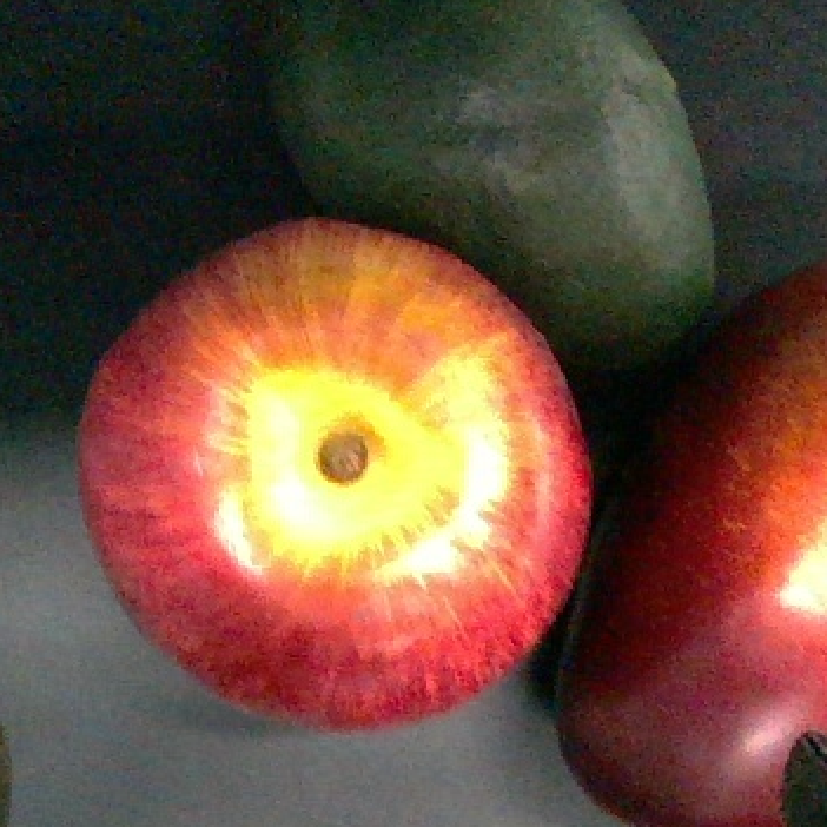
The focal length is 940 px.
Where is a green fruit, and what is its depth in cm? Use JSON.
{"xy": [493, 142], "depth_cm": 13.7}
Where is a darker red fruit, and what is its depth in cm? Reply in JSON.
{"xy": [804, 543], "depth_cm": 14.2}
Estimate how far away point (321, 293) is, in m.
0.118
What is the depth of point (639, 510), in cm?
16.2
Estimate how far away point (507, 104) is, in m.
0.136
